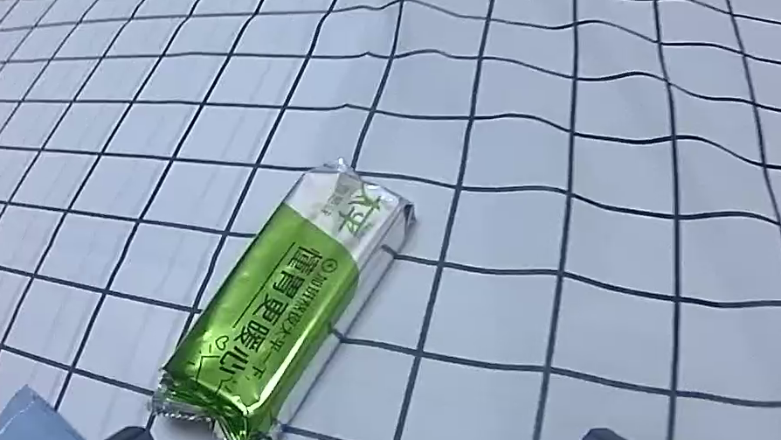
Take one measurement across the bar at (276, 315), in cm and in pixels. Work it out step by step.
Actual span ≈ 11.0 cm
Endpoints: (207, 423), (364, 181)
Span in pixels = sqrt((364 - 207)^2 + (423 - 181)^2) = 288 px
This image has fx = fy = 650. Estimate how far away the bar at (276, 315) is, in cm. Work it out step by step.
Distance from the camera = focal length * actual span / span in pixels = 650 * 11.0 / 288 = 24.8 cm
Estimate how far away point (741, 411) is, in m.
0.201
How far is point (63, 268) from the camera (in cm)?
28.6
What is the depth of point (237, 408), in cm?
21.6
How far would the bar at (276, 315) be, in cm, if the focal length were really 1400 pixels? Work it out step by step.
Distance from the camera = focal length * actual span / span in pixels = 1400 * 11.0 / 288 = 53.5 cm
